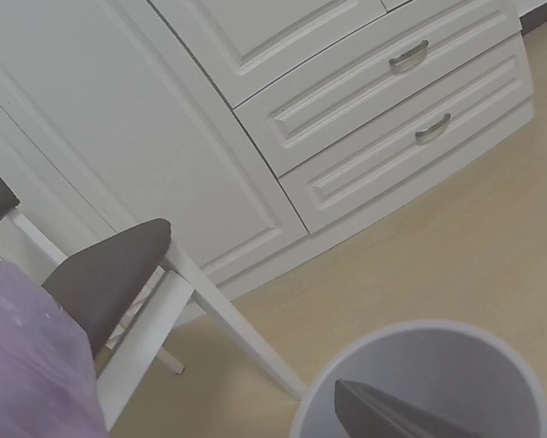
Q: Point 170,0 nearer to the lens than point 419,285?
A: Yes
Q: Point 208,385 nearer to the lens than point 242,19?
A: No
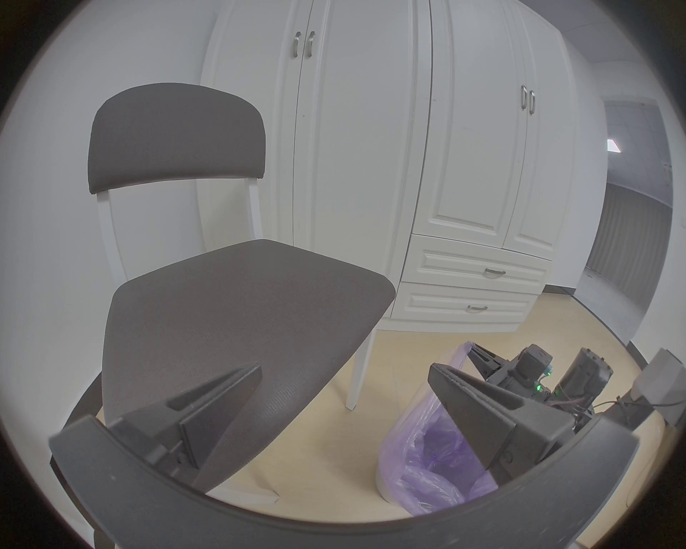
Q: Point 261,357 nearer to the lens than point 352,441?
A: Yes
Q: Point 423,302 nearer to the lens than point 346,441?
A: No
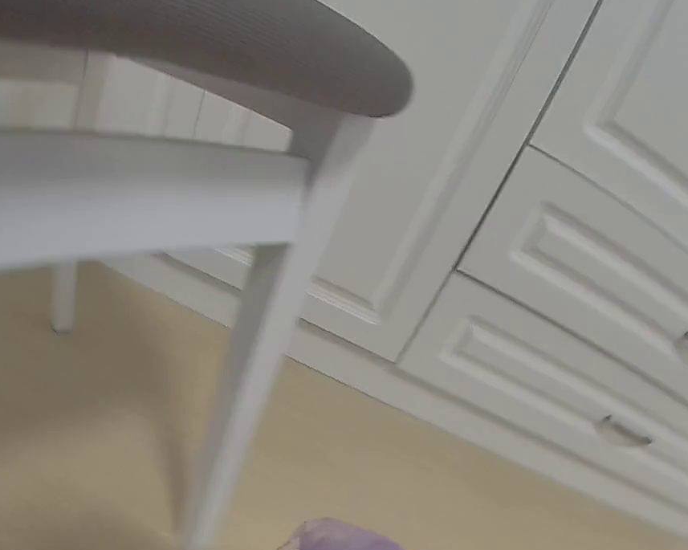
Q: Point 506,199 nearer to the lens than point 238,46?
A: No
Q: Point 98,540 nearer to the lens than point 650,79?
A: Yes
